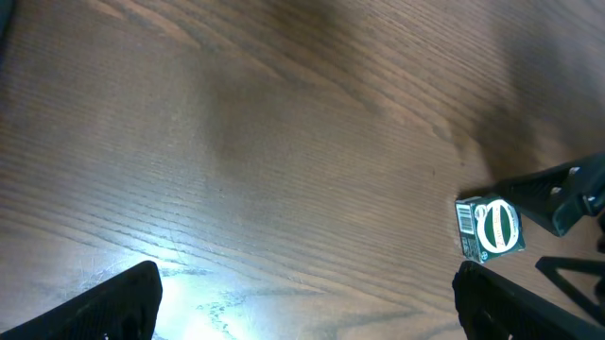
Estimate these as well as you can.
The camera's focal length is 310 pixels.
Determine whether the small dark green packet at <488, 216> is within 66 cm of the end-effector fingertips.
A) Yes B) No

A)

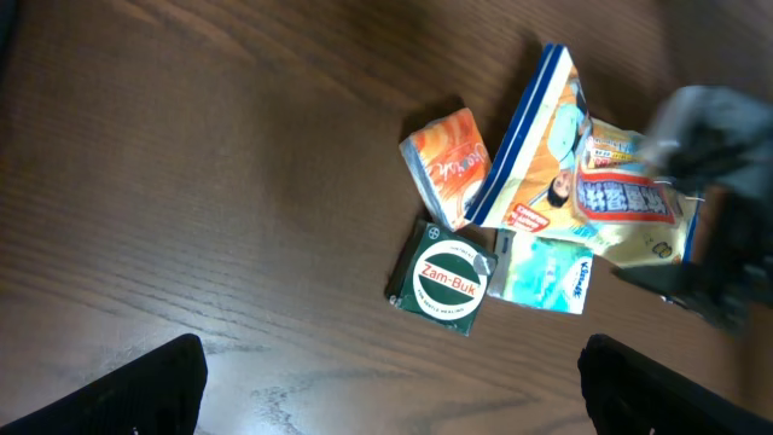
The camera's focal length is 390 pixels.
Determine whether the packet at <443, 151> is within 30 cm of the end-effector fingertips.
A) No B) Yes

B)

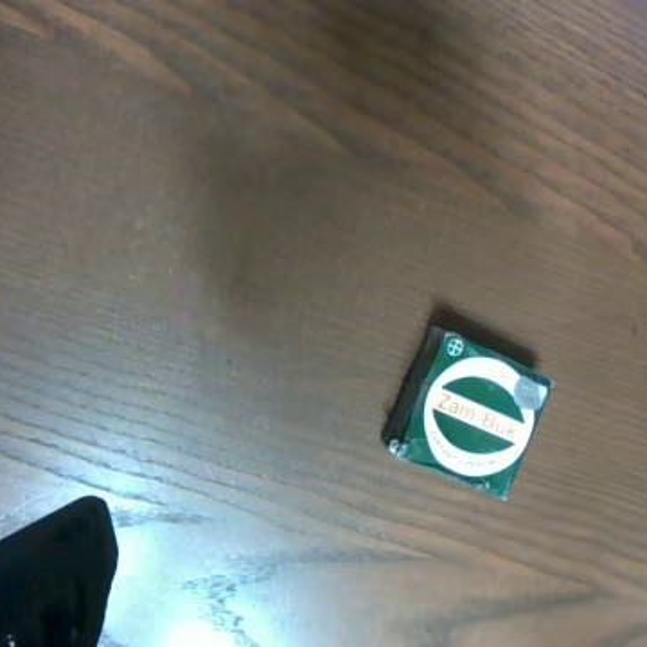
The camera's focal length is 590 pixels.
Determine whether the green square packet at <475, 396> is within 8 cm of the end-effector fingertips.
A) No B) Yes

A)

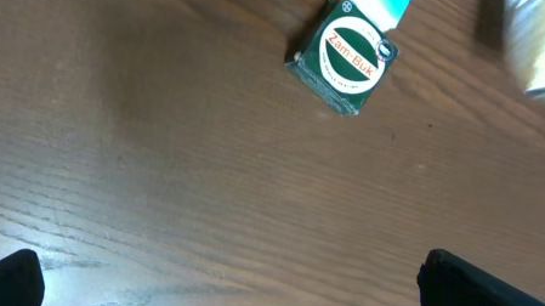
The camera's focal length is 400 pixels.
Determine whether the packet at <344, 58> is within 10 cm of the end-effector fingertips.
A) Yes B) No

B)

